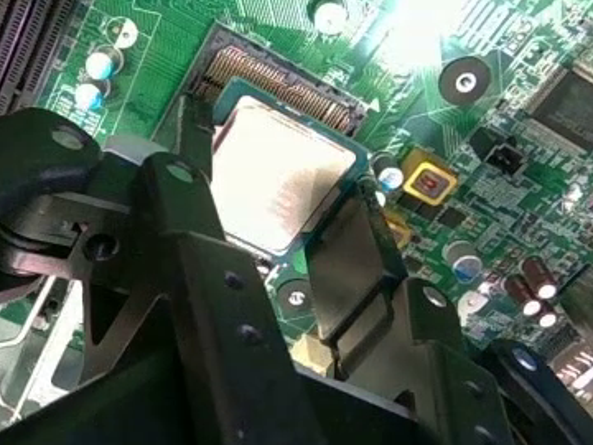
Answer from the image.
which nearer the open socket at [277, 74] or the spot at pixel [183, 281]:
spot at pixel [183, 281]
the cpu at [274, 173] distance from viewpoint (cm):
15
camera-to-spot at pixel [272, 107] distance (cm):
15
